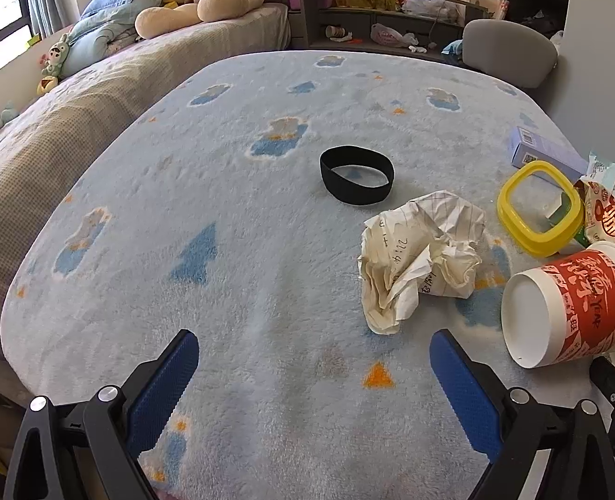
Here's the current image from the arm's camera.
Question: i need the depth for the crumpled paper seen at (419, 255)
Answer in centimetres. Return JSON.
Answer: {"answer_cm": 14.2}

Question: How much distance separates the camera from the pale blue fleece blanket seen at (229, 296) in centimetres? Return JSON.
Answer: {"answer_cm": 17.1}

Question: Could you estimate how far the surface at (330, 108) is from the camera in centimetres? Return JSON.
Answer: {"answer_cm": 31.7}

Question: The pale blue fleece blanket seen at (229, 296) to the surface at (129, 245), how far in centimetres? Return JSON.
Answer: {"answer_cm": 11.0}

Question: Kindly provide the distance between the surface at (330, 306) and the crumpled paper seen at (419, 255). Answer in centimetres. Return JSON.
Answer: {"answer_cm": 5.9}

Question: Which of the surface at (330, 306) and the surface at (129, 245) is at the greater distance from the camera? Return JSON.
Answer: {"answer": "surface at (129, 245)"}

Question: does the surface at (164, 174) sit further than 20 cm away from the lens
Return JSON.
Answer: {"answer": true}

